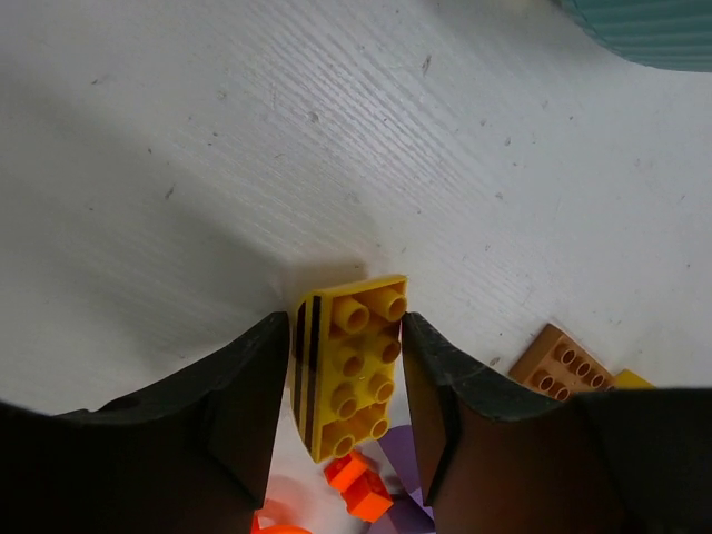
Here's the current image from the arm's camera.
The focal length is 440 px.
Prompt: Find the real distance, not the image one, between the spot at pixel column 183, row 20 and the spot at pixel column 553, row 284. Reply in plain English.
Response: It's about 17.3 centimeters.

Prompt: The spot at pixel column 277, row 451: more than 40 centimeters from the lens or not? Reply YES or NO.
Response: NO.

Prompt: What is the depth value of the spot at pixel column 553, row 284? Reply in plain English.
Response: Somewhere near 19.6 centimeters.

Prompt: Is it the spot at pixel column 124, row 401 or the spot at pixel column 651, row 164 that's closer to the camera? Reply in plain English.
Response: The spot at pixel column 124, row 401 is closer to the camera.

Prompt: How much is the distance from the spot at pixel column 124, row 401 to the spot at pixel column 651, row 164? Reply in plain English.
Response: Roughly 21.8 centimeters.

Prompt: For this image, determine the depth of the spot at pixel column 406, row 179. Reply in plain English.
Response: Close to 14.9 centimeters.

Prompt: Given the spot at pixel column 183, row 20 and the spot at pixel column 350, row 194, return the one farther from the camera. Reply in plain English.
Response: The spot at pixel column 350, row 194, by depth.

